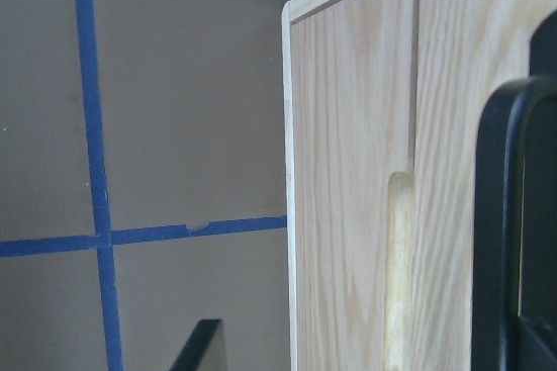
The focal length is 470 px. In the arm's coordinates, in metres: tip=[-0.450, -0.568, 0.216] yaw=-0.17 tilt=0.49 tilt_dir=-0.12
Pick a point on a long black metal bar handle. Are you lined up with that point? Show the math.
Long black metal bar handle: pixel (497, 281)
Spot straight below the gripper: (219, 226)
Offset right in the image ~ 0.022 m
Offset up in the image ~ 0.024 m (measured in the arm's xy plane; from this camera angle, the point appears below the landing spot)
Image right, in the arm's axes = (cos(yaw), sin(yaw)) = (cos(-0.17), sin(-0.17)) = (0.986, -0.169)
Image up, in the arm's axes = (-sin(yaw), cos(yaw)) = (0.169, 0.986)
Move = offset right * image right + offset up * image up = 0.022 * (0.986, -0.169) + 0.024 * (0.169, 0.986) = (0.026, 0.020) m
Goal = tip + move = (-0.450, -0.568) + (0.026, 0.020) = (-0.424, -0.548) m
Length of the move = sqrt(0.026**2 + 0.020**2) = 0.033 m
Lined up (within 0.02 m)? 0.033 >= 0.02, so no
